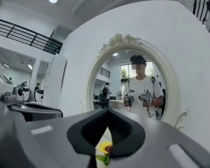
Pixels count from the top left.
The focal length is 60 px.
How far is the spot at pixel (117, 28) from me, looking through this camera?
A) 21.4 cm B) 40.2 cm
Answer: B
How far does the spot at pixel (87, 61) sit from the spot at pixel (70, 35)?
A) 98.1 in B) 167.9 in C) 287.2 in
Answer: A
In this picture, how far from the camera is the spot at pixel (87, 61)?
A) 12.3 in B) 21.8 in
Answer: B
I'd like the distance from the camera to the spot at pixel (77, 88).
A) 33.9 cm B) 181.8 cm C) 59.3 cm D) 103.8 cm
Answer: C
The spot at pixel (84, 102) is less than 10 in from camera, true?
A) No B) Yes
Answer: A
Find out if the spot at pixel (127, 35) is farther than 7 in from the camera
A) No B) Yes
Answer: B
